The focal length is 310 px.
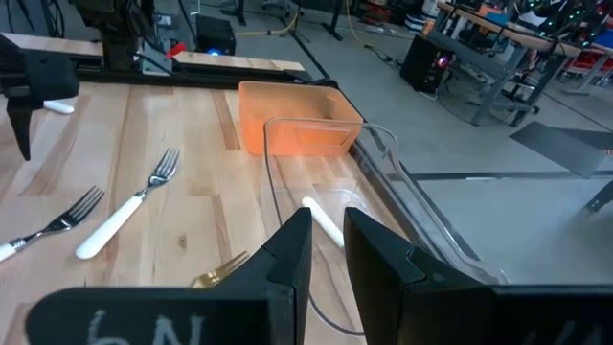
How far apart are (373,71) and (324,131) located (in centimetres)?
329.9

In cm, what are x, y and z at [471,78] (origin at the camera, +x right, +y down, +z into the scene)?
(178.0, -97.8, 329.7)

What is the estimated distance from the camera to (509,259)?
1.619 metres

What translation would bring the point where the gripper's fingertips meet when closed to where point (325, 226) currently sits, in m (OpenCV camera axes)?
(0.015, 0.051, 0.273)

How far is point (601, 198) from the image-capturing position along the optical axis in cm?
219.6

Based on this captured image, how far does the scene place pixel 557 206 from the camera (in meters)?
2.127

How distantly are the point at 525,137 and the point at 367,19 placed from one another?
3.211m

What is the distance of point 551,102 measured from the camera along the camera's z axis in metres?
3.978

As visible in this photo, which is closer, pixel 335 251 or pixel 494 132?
pixel 335 251

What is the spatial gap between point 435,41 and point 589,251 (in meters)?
2.284

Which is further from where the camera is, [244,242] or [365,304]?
[244,242]

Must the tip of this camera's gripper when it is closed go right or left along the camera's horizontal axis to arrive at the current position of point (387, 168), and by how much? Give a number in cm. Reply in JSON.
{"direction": "right", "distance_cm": 12.0}

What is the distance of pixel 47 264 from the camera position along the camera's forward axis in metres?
0.277

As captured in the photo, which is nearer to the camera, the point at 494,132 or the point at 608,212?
the point at 608,212

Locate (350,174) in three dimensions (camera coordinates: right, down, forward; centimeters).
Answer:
(7.1, 0.8, 49.0)

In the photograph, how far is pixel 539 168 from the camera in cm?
252.6

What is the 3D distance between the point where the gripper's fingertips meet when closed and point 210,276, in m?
0.234

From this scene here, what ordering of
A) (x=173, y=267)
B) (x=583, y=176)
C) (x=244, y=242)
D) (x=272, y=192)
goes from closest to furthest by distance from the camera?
(x=173, y=267) → (x=244, y=242) → (x=272, y=192) → (x=583, y=176)

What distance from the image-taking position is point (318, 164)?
1.621ft

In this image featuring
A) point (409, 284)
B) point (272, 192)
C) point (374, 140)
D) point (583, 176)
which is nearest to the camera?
point (409, 284)

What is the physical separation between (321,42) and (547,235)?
3158 millimetres

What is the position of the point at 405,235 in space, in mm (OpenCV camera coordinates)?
(134, 86, 413)

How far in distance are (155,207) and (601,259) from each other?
2.402 metres

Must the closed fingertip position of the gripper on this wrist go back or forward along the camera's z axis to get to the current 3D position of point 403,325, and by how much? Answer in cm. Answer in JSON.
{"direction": "back", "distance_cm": 4.6}

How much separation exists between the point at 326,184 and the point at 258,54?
9.717ft

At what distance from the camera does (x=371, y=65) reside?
368.8 centimetres

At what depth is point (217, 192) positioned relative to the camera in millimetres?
397
